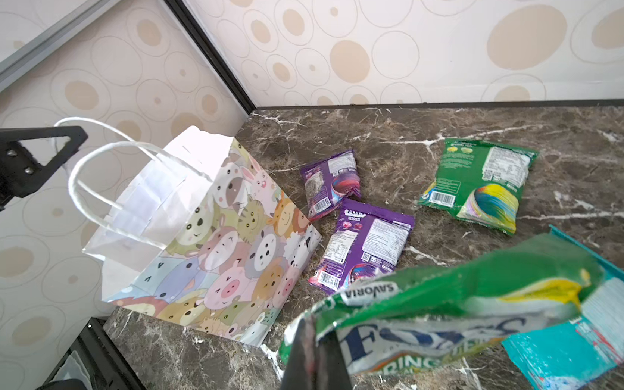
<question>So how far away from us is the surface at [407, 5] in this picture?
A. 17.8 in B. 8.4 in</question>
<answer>A. 17.8 in</answer>
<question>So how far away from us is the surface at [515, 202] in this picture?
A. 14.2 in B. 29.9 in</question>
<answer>A. 14.2 in</answer>
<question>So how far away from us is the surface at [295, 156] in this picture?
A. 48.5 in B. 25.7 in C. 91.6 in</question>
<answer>B. 25.7 in</answer>
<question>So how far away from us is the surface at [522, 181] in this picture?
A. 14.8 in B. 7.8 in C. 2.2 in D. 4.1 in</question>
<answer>A. 14.8 in</answer>
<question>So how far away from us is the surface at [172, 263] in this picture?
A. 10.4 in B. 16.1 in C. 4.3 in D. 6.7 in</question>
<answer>A. 10.4 in</answer>
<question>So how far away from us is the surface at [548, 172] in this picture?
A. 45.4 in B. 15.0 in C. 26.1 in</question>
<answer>B. 15.0 in</answer>
